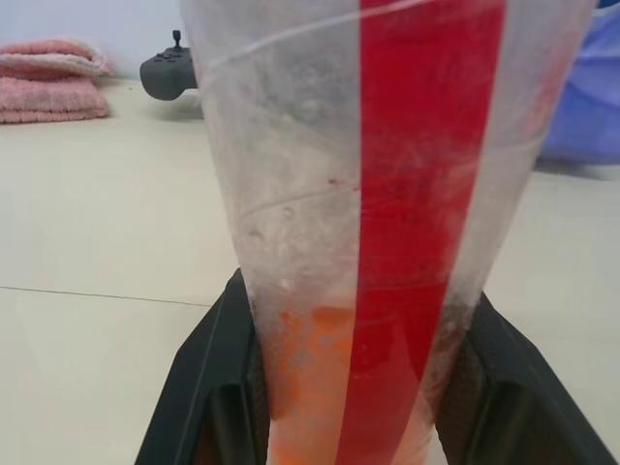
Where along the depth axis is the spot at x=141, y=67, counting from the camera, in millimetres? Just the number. 358
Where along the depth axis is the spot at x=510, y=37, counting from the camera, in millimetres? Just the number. 54
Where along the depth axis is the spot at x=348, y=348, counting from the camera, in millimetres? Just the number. 60
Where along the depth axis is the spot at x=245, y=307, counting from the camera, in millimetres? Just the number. 69
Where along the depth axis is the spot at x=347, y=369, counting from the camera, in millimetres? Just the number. 62
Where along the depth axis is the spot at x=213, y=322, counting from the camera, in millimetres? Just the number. 66
